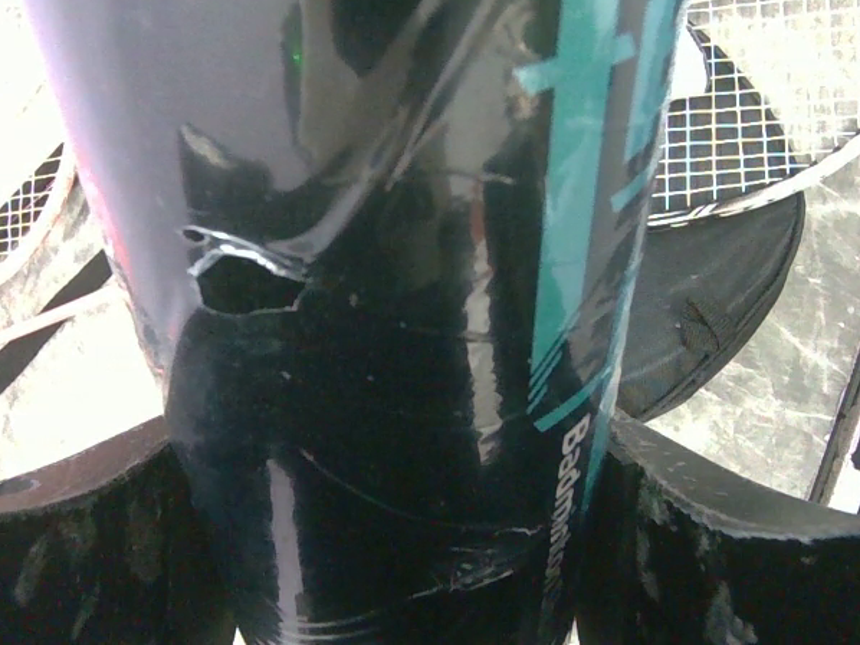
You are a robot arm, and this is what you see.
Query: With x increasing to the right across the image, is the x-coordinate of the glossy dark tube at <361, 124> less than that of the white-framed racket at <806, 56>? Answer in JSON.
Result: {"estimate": "yes"}
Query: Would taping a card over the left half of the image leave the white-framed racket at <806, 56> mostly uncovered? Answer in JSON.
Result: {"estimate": "yes"}
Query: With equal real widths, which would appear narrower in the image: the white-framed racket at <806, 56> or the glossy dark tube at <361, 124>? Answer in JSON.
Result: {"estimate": "the white-framed racket"}
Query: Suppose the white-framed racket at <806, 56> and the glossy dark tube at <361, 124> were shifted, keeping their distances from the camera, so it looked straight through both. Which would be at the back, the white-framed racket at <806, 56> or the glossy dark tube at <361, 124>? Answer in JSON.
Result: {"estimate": "the white-framed racket"}
